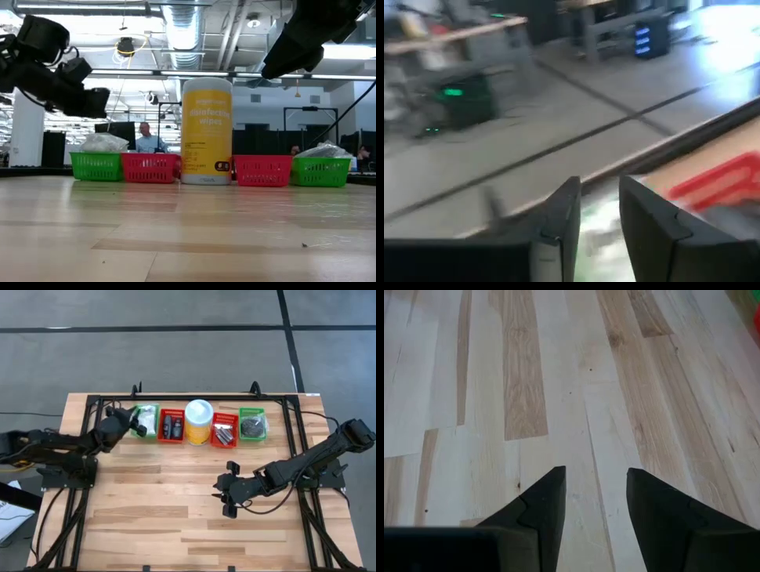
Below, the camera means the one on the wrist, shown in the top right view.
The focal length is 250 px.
(1) In which lateral direction, left or right, does the red basket at (751, 184) sit relative to the gripper?
Solution: right
(2) In the direction the gripper is pointing, how far off is the red basket at (751, 184)?
Solution: about 12.9 cm
